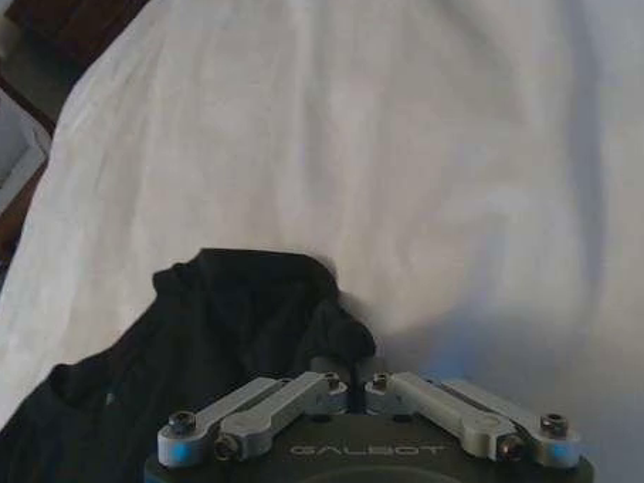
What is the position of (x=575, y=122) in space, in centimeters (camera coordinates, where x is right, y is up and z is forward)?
(12.3, 5.8, 26.9)

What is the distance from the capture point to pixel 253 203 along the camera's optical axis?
1.462ft

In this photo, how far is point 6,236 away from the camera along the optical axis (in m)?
1.651

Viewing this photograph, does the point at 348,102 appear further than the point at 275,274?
Yes

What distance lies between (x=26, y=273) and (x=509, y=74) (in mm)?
835

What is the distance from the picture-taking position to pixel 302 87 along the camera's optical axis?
1.538 feet

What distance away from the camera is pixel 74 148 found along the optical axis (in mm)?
1075

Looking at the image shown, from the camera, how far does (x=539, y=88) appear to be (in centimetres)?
29.2

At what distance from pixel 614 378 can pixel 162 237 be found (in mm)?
437

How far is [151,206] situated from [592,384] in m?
0.507

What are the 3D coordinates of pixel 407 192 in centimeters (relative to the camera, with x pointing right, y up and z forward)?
(5.0, 2.9, 32.7)

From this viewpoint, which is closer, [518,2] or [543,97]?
[543,97]

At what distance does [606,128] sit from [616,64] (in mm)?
38

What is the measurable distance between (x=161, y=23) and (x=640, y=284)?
40.55 inches

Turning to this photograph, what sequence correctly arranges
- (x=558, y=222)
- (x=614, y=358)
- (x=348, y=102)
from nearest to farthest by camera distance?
1. (x=614, y=358)
2. (x=558, y=222)
3. (x=348, y=102)

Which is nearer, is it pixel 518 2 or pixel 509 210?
pixel 509 210

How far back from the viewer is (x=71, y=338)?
1.887ft

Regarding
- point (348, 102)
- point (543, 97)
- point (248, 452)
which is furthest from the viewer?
point (348, 102)

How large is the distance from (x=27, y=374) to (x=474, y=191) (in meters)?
0.577

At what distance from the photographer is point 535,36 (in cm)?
31.0

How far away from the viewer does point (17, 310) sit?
2.677ft

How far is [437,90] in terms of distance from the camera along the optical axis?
1.127 feet

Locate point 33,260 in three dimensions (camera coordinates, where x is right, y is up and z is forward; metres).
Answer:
(-0.465, -0.031, 0.889)
